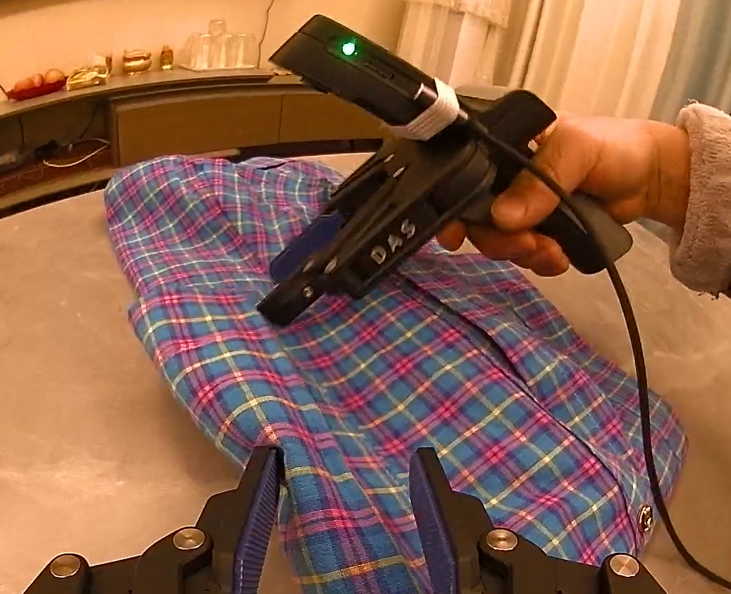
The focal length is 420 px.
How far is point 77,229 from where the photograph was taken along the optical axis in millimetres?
314

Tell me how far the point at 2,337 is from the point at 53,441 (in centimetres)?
10.3

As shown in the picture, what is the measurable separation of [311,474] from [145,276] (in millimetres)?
195

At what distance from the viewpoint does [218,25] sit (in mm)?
1359

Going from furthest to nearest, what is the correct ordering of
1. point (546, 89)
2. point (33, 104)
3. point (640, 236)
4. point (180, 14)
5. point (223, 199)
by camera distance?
point (546, 89)
point (180, 14)
point (33, 104)
point (640, 236)
point (223, 199)

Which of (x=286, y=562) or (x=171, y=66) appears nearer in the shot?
(x=286, y=562)

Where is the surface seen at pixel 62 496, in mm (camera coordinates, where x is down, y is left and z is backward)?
(86, 137, -138)

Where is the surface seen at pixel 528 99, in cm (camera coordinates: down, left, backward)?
(-9.7, -7.9, -17.9)

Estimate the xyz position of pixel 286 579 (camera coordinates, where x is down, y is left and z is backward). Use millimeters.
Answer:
(111, 30, -139)

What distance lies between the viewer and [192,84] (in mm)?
1236

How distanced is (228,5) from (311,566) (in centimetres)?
189.2

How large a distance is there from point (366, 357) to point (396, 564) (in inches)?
4.29

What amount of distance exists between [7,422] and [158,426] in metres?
0.092

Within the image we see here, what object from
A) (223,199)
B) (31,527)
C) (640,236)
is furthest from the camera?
(640,236)

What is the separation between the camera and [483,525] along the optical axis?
79 millimetres

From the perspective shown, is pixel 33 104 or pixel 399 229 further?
pixel 33 104

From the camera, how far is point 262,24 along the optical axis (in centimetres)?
152.2

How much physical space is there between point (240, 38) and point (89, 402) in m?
1.682

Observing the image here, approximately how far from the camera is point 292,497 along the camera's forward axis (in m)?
0.118

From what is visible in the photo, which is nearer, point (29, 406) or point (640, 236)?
point (29, 406)

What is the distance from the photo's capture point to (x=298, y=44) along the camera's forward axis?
0.159 metres

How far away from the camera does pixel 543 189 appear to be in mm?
181

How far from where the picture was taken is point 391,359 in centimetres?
20.3
